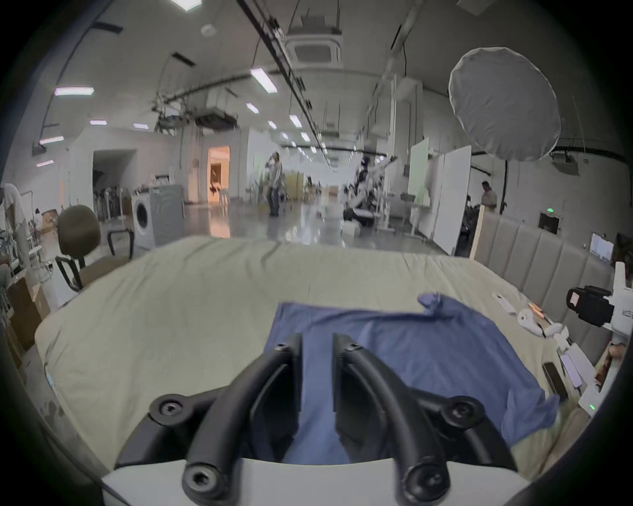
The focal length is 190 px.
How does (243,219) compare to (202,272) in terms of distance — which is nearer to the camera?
(202,272)

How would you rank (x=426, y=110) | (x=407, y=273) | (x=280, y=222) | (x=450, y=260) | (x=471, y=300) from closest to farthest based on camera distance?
(x=471, y=300), (x=407, y=273), (x=450, y=260), (x=280, y=222), (x=426, y=110)

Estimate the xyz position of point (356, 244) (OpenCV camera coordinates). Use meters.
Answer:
(0.610, -0.144, 2.809)

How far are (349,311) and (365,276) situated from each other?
25.8 centimetres

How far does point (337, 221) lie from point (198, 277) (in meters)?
3.950

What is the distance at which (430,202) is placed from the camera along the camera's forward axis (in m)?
3.358

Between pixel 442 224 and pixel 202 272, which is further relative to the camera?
pixel 442 224

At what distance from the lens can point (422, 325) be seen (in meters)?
0.450

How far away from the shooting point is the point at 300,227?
11.907ft

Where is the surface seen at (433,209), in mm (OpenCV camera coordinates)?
(2318, -900, 3219)

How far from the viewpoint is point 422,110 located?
14.126 ft

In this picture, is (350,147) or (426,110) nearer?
(426,110)

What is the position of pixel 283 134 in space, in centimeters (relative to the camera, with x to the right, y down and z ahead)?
(-134.7, -489.1, 658.0)

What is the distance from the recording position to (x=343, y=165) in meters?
6.632

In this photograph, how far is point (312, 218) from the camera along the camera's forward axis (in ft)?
14.876

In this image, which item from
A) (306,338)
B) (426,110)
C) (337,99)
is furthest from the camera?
(337,99)

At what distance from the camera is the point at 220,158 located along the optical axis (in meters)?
6.126

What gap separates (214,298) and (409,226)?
16.064 feet

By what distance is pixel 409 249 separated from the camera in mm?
2784

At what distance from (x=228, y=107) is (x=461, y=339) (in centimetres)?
820.7

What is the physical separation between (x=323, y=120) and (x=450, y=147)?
16.749 feet

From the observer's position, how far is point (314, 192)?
6777mm

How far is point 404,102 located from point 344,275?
669.6 centimetres
